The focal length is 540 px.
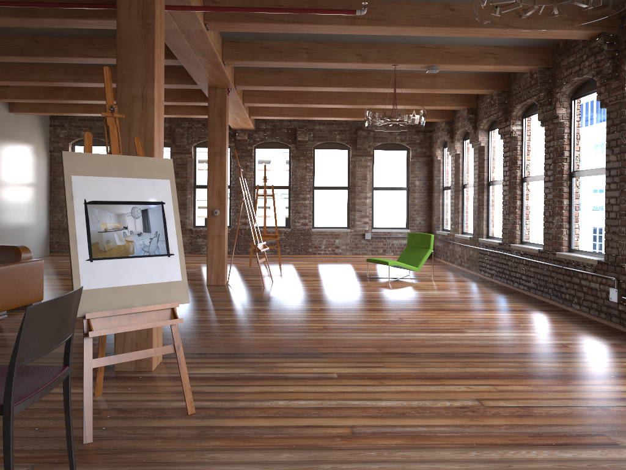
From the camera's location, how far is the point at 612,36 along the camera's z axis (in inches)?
225

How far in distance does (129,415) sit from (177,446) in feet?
1.83

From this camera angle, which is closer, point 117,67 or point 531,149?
point 117,67

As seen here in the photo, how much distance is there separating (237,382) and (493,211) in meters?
7.13

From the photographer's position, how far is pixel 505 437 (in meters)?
2.98

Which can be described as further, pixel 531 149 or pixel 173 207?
pixel 531 149

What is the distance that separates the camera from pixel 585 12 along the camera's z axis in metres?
3.08

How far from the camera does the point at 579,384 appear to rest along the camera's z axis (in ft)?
12.8

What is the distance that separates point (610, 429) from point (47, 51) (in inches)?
282

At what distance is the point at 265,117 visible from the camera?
37.9 ft

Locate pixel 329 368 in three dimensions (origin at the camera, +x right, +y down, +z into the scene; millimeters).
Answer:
(126, 1233, 4208)

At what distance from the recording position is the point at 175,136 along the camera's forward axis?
1301 cm

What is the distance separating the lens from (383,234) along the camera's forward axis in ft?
44.1

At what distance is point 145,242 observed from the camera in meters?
3.31

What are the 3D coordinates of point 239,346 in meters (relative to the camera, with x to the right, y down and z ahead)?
(-0.66, 1.22, 4.85)

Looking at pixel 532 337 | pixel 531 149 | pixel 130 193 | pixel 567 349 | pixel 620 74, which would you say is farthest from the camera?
pixel 531 149

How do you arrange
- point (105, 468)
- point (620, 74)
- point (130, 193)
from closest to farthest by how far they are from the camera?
point (105, 468), point (130, 193), point (620, 74)

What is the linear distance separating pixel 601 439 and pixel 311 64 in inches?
216

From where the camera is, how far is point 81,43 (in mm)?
6921

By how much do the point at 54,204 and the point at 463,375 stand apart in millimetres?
11776

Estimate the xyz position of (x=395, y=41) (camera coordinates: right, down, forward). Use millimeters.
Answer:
(1068, -2171, 6980)

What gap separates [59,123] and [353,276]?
8323mm

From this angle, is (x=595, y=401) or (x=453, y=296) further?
(x=453, y=296)
